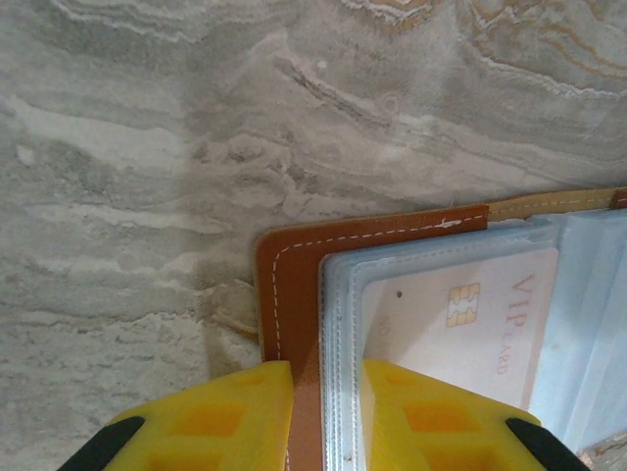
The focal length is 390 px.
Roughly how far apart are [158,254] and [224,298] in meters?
0.017

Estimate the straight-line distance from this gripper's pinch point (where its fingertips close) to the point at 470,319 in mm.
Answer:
40

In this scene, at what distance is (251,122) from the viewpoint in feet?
0.238

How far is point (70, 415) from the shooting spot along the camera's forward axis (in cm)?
8.1

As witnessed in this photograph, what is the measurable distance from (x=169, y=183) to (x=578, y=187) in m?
0.109

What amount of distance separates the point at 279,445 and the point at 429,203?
0.064 metres

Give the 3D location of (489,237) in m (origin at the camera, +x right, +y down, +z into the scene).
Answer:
(0.041, 0.000, 0.091)

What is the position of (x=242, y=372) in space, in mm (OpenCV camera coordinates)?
(-16, 29, 81)

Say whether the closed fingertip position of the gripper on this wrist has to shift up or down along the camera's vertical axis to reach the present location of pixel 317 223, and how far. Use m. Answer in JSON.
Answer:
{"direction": "up", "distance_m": 0.038}

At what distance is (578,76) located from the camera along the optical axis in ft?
0.313

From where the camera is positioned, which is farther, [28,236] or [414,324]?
[414,324]

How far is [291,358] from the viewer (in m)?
0.090

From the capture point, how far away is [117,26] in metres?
0.060

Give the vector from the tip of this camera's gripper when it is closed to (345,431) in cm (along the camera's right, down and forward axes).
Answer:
(0.6, 1.6, 0.6)

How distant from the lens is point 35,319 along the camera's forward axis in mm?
72

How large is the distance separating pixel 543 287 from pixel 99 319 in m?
0.106

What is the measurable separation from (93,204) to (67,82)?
20mm

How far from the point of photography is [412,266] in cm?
8.6

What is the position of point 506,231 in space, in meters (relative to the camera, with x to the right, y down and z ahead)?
(0.046, -0.001, 0.094)

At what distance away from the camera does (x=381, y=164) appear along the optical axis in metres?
0.085

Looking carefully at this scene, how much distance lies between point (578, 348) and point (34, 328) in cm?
14.2

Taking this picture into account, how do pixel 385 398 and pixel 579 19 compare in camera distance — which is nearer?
pixel 385 398

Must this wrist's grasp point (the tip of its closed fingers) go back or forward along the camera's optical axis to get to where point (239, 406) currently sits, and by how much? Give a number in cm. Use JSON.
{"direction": "back", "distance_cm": 2.4}

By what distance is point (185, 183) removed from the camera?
7.2 cm

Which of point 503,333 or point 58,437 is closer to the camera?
point 58,437
